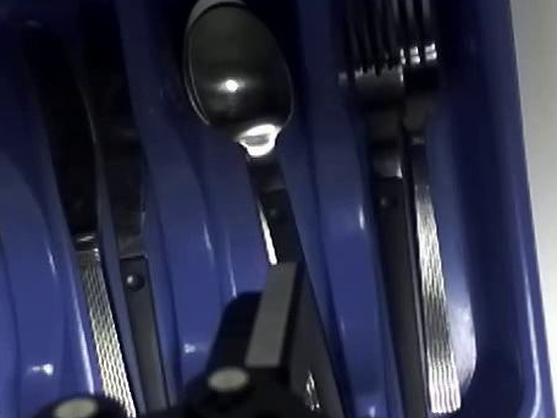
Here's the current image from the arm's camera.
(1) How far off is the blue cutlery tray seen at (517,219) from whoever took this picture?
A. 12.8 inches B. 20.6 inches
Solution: A.
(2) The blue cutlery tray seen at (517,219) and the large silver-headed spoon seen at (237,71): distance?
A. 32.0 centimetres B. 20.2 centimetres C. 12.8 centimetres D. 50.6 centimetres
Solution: C.
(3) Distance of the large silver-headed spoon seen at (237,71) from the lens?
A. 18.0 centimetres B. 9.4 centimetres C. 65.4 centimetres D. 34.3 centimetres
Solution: D.
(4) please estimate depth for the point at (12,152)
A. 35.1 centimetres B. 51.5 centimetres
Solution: A.
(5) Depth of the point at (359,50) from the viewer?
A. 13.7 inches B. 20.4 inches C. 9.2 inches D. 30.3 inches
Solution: A.
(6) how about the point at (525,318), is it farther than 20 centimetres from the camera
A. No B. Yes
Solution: B.
